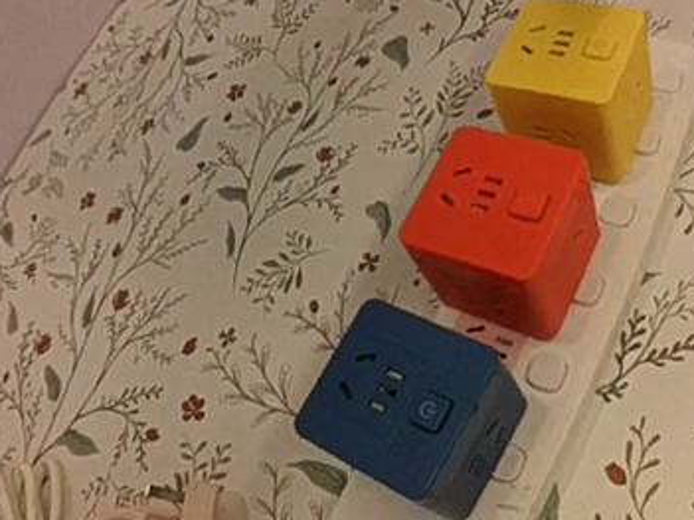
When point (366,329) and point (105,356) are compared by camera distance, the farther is point (105,356).
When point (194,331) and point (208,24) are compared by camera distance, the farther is point (208,24).
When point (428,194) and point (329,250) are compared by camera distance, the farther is point (329,250).
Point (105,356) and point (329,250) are 165 millimeters apart.
